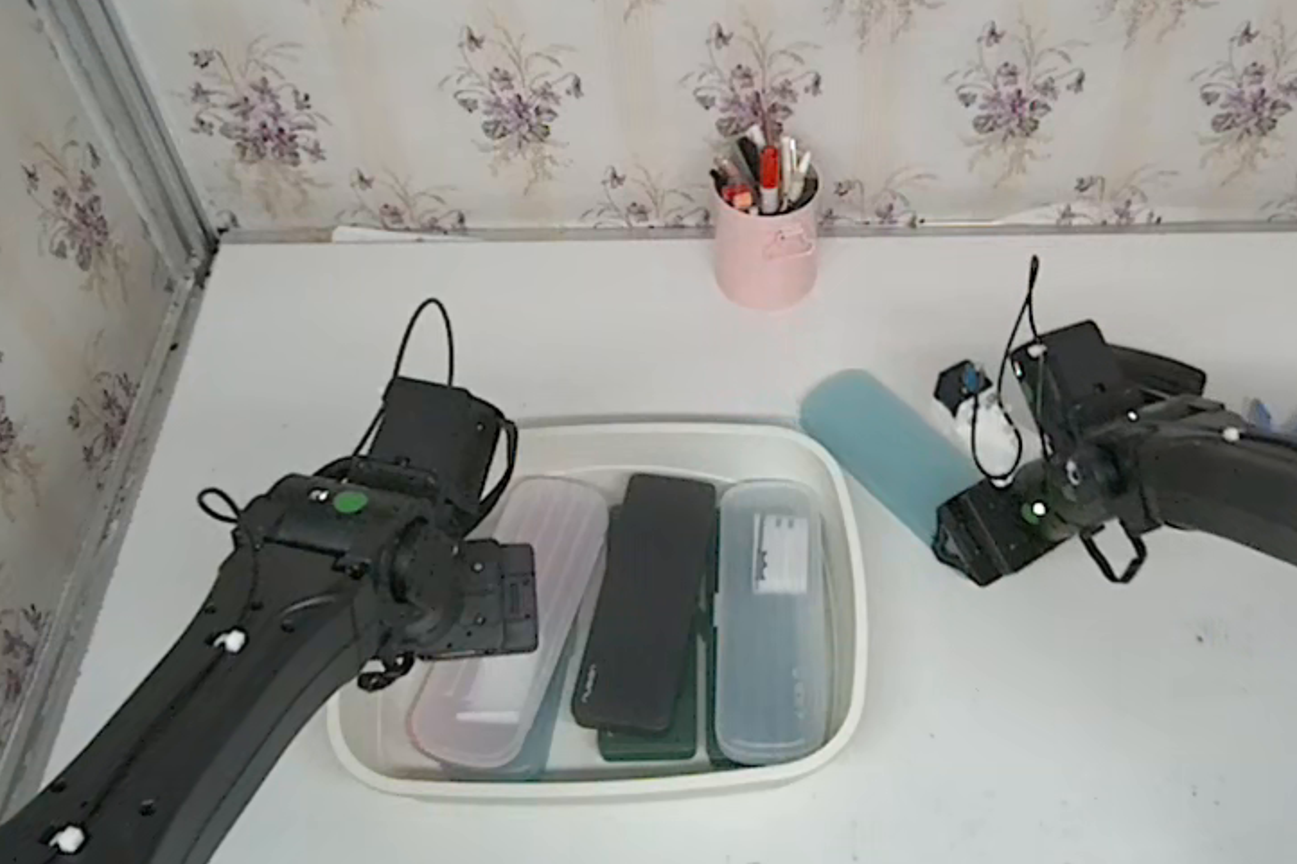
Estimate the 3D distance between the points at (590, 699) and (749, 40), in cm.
56.8
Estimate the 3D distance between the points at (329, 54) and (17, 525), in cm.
44.6
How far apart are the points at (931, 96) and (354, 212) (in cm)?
55.1
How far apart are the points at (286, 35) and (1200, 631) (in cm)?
87.4
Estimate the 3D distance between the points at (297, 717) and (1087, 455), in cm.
45.8
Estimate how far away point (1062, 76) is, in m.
1.158
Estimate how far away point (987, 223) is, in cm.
127.1
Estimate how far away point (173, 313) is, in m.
1.225
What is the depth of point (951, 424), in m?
0.947
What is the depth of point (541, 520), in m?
0.959
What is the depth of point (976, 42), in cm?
113.2
